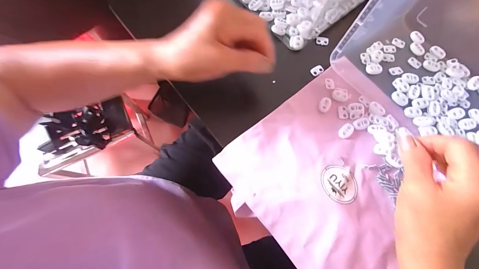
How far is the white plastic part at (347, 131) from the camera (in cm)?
30.1
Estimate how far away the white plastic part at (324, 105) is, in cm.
31.2
